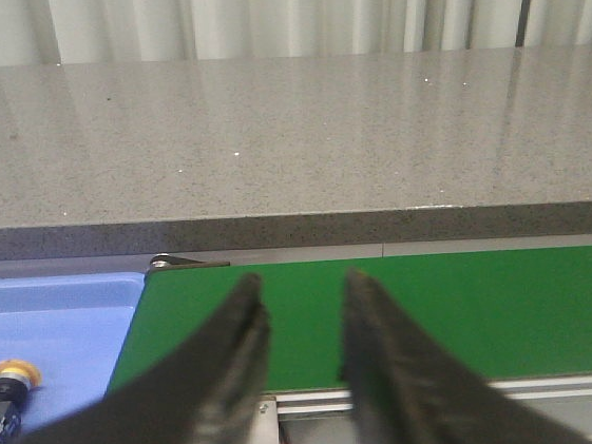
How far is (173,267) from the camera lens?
0.498 metres

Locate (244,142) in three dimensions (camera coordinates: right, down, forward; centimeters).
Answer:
(-6.9, -10.6, 68.9)

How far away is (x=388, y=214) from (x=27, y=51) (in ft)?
3.028

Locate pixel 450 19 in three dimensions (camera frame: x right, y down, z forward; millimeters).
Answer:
(322, -423, 1057)

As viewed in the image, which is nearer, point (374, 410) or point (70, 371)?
point (374, 410)

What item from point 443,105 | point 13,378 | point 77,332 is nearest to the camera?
point 13,378

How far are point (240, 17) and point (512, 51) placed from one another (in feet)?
1.861

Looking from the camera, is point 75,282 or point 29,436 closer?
point 29,436

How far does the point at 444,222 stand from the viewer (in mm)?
532

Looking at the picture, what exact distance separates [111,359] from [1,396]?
0.091 metres

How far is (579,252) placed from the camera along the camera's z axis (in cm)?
48.2

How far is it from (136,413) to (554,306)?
0.428 metres

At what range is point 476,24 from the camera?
1078 mm

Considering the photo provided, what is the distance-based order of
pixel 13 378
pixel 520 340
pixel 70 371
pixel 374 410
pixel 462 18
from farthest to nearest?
1. pixel 462 18
2. pixel 70 371
3. pixel 13 378
4. pixel 520 340
5. pixel 374 410

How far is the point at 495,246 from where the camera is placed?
0.539 meters

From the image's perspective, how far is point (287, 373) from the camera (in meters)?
0.383

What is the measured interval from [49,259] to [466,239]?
17.19 inches

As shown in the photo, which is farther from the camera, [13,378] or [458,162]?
[458,162]

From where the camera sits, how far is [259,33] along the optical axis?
1074 millimetres

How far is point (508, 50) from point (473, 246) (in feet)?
2.276

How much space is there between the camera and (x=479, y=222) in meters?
0.533

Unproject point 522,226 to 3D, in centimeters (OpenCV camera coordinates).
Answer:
(23.6, 0.4, 53.6)

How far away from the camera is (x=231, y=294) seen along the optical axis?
113 mm
